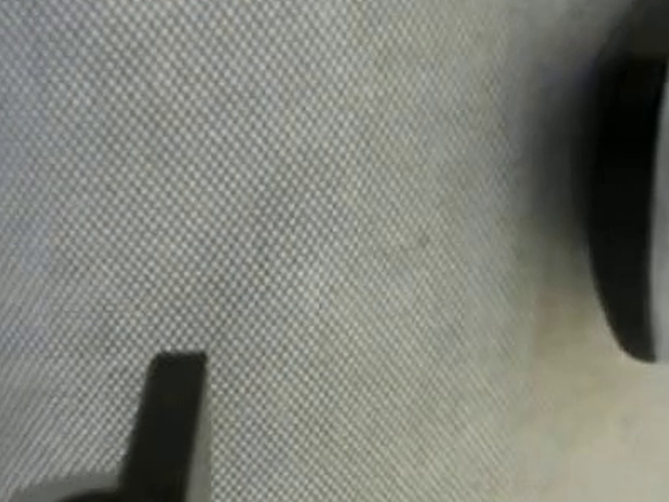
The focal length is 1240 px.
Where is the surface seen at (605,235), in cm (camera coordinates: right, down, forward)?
(5.1, -0.3, 23.4)

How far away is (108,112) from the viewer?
17.7 centimetres

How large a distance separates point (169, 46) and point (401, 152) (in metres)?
0.04

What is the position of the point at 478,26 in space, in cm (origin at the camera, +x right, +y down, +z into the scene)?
(2.3, -3.7, 20.3)

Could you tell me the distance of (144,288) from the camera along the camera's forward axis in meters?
0.19

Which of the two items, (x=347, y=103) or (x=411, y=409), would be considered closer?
(x=347, y=103)

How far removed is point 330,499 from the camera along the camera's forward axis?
0.699 feet

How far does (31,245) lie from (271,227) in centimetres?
3.6

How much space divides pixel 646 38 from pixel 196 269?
0.09 metres

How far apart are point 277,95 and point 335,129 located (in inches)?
0.45

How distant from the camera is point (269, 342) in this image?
19.6cm

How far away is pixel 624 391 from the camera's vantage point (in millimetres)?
266

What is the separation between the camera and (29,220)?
0.599 ft

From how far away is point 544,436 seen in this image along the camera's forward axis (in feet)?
0.79

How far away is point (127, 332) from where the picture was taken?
19.0 centimetres

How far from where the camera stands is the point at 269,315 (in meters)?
0.19

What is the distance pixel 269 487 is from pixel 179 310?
0.04 metres

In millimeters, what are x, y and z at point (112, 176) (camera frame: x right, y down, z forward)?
(-32, -11, 180)

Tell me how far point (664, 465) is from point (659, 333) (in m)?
0.07
